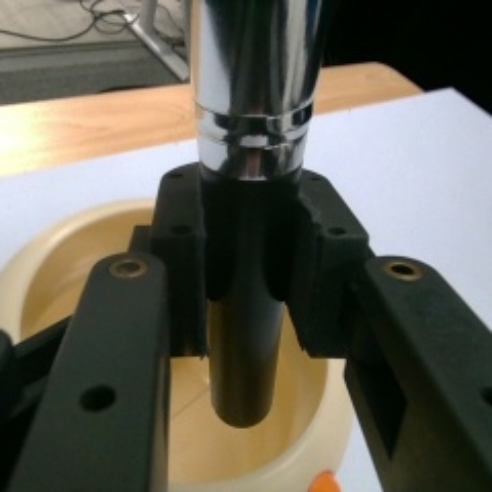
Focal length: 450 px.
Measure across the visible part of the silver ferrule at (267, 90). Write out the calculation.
True size: about 2.1 cm
Edge pixels: (195, 90), (312, 90)
Size in the image = 312 - 195 = 117 px
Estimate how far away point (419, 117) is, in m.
0.463
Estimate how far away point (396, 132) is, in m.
0.428
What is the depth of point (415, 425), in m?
0.061
